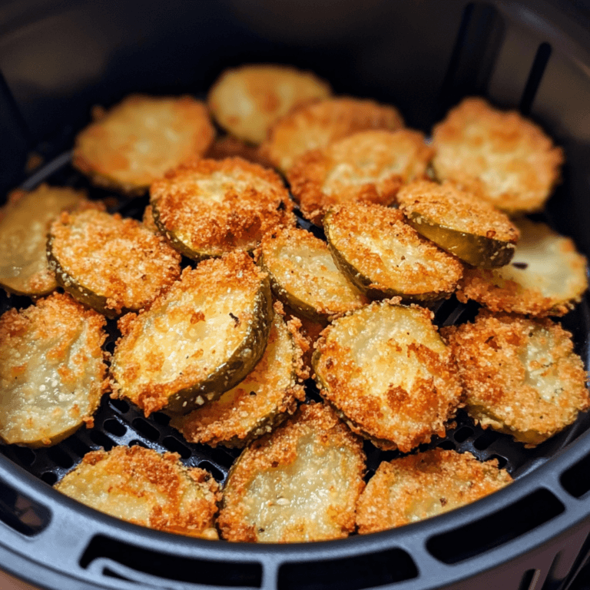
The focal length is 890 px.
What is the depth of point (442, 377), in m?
0.237
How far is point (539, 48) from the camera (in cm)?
29.7
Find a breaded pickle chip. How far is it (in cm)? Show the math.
Pixel: (195, 337)
Edges: (126, 397), (264, 274)
Apparent size = sqrt((264 - 126)^2 + (397 - 274)^2) = 185 px
Actual size: about 5.0 cm
Distance from the camera = focal length * actual size / apparent size = 890 * 5.0 / 185 = 24.1 cm
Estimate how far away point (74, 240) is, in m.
0.261
